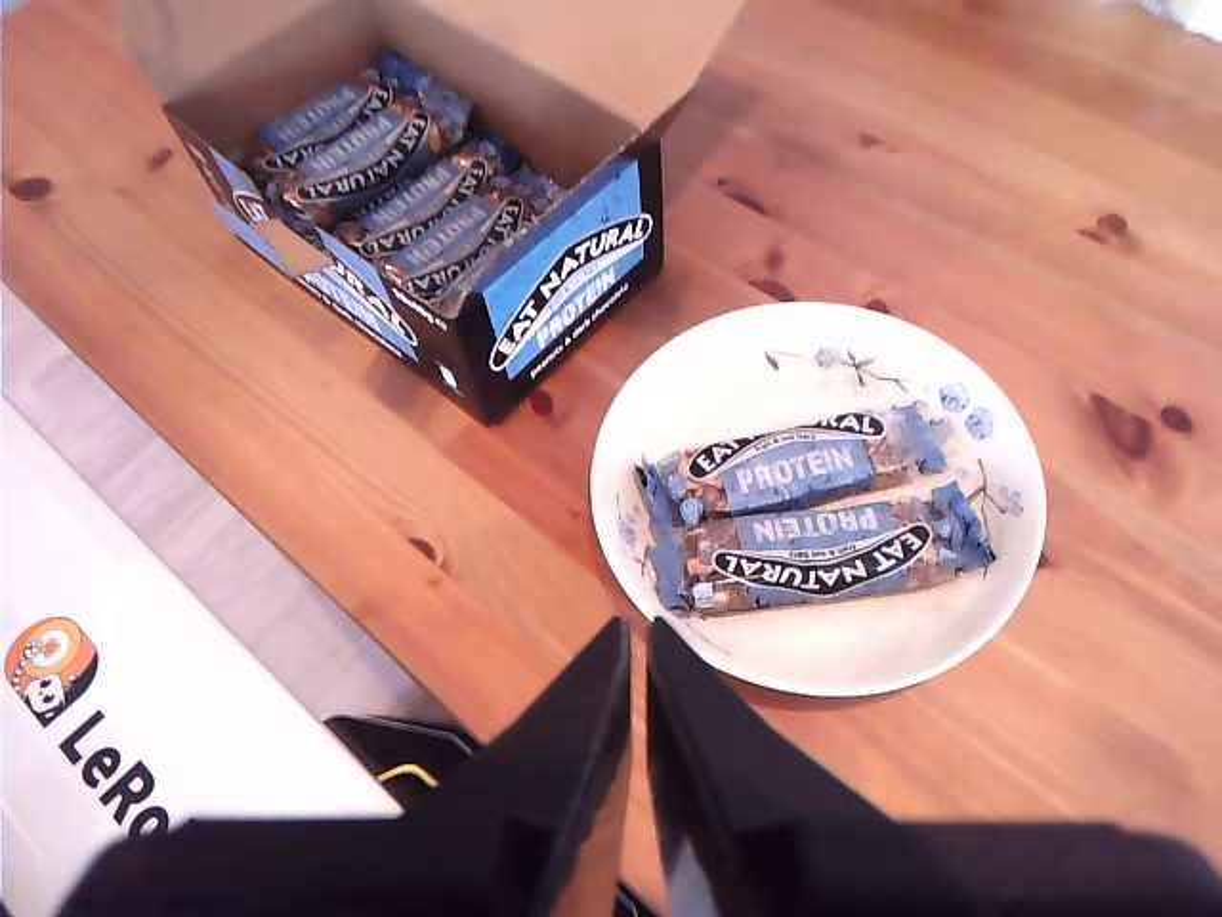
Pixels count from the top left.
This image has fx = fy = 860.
Identify the smaller object in real life: the plate @ (766,367) or the snackbar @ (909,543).
1. the snackbar
2. the plate
Answer:
1.
The plate @ (766,367) is the destination. Which way should the box @ (579,81) be pushed: left or right?
1. left
2. right
Answer:
2.
Toward which side of the frame must the box @ (579,81) be moved to get to the snackbar? Pick left or right.
1. right
2. left
Answer:
1.
